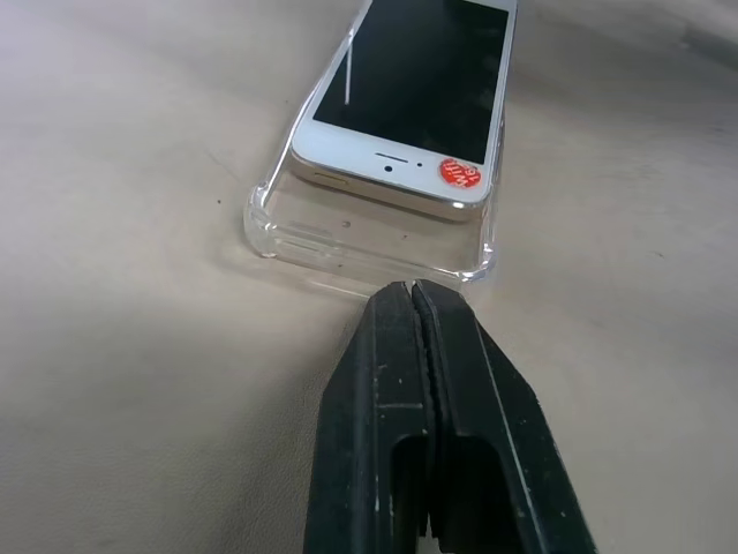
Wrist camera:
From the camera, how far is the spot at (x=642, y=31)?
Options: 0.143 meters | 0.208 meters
0.208 meters
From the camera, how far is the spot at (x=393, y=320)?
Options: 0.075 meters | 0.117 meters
0.075 meters
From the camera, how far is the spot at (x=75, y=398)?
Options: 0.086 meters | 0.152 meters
0.086 meters
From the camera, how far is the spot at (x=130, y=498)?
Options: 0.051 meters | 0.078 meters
0.078 meters
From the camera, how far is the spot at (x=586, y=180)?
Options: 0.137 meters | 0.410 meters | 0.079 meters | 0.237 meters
0.137 meters
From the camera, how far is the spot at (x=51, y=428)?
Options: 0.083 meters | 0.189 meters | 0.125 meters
0.083 meters
